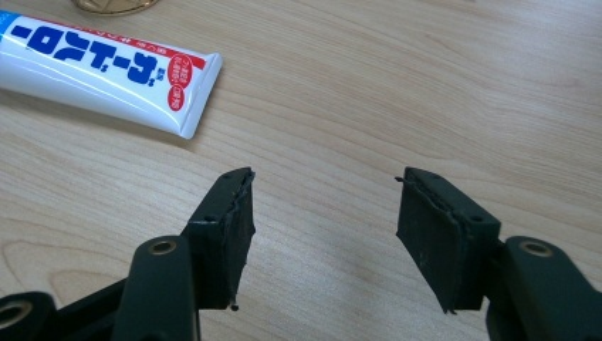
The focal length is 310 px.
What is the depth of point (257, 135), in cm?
16.6
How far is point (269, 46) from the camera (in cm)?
20.2
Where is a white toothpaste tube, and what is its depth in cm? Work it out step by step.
Position in the image: (138, 81)
Edges: (96, 112), (111, 35)
Size in the image = √((111 - 96)² + (112 - 35)²) = 78 px
Real size ≈ 4.3 cm
Distance = focal length × real size / size in the image = 310 × 4.3 / 78 = 17.1 cm
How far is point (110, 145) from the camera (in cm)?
16.1
